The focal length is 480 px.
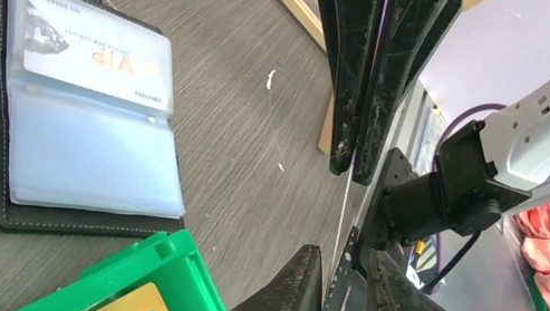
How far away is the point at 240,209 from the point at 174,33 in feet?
0.470

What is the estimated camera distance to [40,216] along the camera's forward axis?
0.258 metres

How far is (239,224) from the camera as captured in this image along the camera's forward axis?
35.8 centimetres

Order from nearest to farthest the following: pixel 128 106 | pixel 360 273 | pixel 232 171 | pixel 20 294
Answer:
pixel 20 294, pixel 128 106, pixel 232 171, pixel 360 273

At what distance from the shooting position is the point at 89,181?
27.9 cm

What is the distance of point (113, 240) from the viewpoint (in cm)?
28.5

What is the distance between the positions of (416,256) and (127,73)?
0.352 meters

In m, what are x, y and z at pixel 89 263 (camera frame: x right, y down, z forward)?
(-0.098, 0.058, 0.271)

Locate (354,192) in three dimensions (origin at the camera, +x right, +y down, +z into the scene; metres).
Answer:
(0.082, 0.038, 0.486)

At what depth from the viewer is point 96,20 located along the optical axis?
323 millimetres

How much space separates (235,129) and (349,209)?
14.4 centimetres

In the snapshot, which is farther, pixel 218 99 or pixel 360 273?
pixel 360 273

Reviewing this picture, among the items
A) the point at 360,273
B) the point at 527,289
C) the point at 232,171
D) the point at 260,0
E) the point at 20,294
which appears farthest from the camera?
the point at 527,289

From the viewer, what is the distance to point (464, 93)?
738 mm

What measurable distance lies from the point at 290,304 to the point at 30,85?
0.782 feet

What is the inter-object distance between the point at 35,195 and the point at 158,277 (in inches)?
2.82

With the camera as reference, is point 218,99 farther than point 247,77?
No

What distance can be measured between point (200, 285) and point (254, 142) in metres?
0.171

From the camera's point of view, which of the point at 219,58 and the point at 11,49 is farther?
the point at 219,58

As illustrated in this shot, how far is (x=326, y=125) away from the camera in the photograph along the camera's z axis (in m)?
0.490

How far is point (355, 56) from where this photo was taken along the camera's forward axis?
0.126 m

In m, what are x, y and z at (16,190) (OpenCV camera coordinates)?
(-0.123, 0.017, 0.251)

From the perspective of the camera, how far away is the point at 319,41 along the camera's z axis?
1.783 ft
